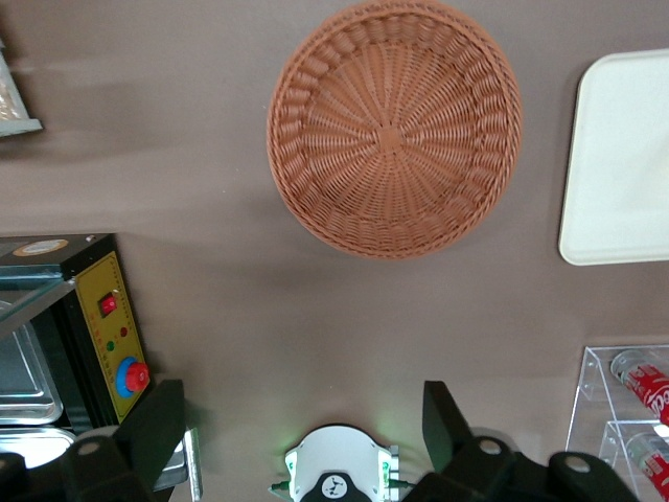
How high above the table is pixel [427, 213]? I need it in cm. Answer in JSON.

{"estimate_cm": 1.7}

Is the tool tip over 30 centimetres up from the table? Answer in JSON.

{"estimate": true}

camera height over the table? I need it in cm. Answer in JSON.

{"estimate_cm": 54.2}

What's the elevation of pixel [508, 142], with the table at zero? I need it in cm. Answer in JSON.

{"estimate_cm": 5.3}

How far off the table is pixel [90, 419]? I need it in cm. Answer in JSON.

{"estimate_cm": 13.5}

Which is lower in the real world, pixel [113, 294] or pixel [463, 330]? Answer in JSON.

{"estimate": "pixel [463, 330]"}

